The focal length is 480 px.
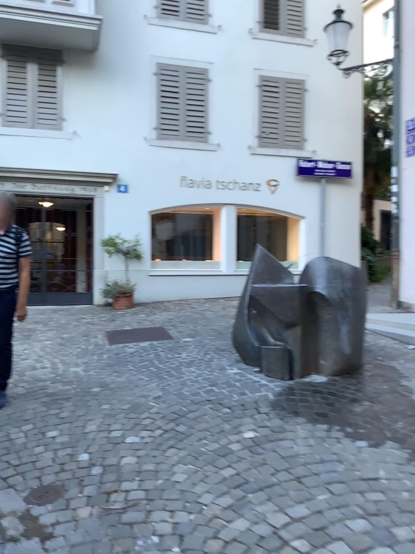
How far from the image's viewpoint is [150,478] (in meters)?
2.69

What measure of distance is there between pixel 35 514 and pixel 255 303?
261 cm

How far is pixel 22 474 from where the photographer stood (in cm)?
285

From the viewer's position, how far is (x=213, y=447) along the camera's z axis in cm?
301

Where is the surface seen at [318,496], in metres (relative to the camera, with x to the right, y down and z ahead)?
(0.56, 1.11, 2.42)

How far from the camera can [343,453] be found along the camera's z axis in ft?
9.40

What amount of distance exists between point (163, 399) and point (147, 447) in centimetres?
82

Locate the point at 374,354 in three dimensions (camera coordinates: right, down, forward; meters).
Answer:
(1.67, 0.77, 4.74)

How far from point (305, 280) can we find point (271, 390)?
1.04m

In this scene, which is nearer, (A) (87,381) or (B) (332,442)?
(B) (332,442)

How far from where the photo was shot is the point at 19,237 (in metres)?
3.97

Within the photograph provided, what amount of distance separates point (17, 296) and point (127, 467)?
1.88 metres

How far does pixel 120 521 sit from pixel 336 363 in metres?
2.51

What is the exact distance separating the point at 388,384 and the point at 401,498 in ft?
5.58

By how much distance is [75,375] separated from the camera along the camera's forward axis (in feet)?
15.3

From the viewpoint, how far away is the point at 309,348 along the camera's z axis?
168 inches

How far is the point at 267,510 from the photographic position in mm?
2327

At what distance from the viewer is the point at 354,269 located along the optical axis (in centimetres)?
437

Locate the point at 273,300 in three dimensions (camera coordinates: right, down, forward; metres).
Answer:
(0.59, 0.21, 4.26)
